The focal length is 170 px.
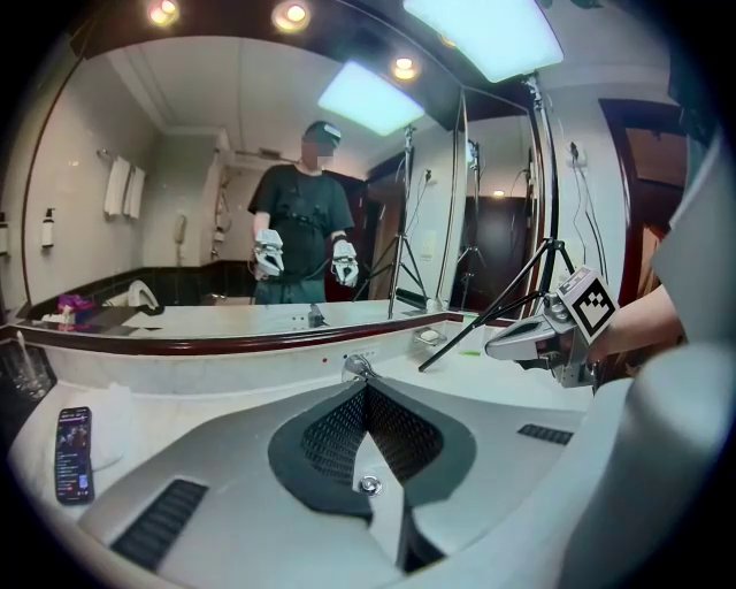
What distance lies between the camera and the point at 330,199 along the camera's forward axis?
877mm

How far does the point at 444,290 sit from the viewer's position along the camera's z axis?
93.6cm

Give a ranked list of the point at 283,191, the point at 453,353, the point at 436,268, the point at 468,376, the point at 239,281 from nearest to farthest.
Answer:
the point at 468,376, the point at 453,353, the point at 283,191, the point at 436,268, the point at 239,281

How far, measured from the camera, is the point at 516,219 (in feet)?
2.202

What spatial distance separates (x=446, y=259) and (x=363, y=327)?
0.741 meters

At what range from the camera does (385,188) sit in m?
1.663

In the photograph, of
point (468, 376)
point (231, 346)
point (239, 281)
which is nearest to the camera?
point (231, 346)

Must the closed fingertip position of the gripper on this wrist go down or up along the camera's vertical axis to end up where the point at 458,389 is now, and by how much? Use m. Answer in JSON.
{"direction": "down", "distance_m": 0.206}

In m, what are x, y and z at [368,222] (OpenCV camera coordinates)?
(0.037, -0.789, 1.887)

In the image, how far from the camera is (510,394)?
1.185 feet

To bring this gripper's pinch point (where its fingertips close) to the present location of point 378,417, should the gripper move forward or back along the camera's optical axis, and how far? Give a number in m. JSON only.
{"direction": "back", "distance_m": 0.022}

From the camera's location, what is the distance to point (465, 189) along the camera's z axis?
2.630 feet

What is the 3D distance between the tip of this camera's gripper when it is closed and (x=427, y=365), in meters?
0.415

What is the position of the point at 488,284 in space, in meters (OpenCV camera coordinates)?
(0.644, -0.038, 0.798)

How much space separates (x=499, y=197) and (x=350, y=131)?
5.014 feet

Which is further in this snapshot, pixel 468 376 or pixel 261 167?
pixel 261 167

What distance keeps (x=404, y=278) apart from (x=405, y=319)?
0.745 meters

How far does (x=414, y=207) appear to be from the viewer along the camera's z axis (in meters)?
1.067

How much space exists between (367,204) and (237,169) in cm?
158.7

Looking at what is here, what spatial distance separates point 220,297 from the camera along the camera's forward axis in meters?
1.708

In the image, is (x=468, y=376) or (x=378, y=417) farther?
(x=468, y=376)

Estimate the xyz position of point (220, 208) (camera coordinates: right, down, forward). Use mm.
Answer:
(-1623, -934, 1495)

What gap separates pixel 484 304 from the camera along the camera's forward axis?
2.677 ft

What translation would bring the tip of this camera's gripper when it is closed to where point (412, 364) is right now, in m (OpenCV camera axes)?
(0.135, 0.166, 0.385)

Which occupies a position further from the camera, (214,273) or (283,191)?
(214,273)

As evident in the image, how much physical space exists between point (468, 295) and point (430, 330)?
1.682ft

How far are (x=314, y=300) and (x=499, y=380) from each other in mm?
929
